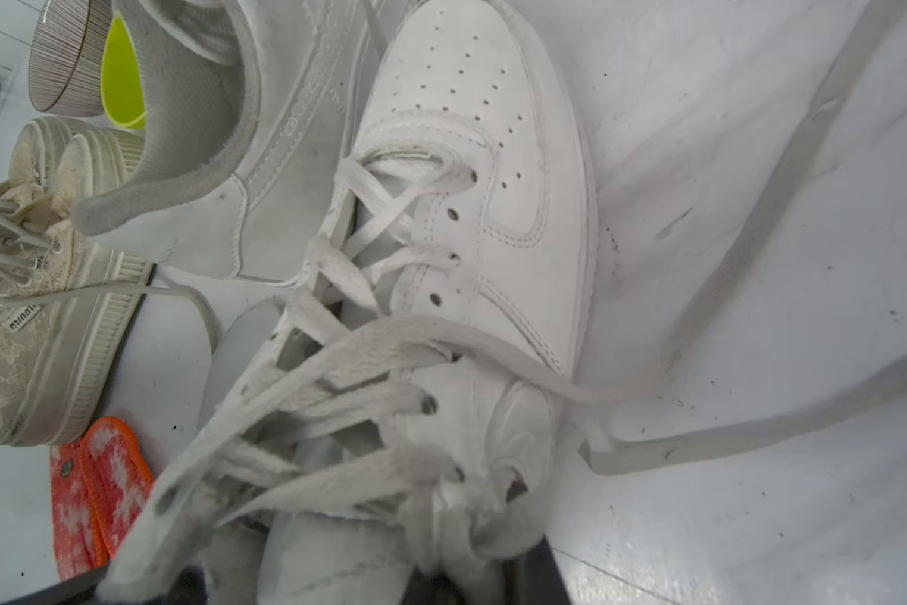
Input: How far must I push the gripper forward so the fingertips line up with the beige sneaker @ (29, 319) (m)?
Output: 0.18 m
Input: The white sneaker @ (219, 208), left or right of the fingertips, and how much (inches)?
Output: 4 in to the left
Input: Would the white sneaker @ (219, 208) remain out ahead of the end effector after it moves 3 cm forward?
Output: yes
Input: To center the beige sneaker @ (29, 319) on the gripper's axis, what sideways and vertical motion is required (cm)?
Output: 34 cm to the left, then 7 cm down
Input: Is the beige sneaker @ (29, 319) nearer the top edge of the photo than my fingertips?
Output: yes
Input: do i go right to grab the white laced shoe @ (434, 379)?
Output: no
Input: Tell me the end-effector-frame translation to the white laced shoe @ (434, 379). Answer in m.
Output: 0.01 m to the left, then 0.03 m up, then 0.01 m forward
